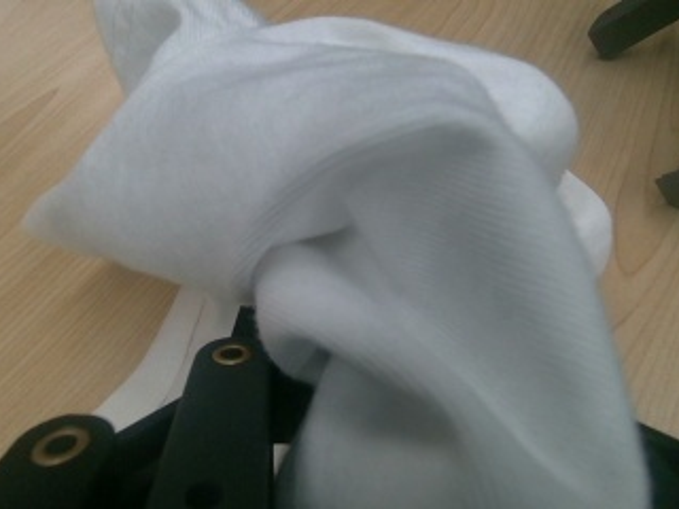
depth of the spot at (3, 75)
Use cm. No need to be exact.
23

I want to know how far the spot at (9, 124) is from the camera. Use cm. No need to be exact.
21

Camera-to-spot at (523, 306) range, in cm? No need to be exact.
6

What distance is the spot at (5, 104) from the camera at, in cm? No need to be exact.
22

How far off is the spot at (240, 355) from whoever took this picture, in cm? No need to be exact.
8

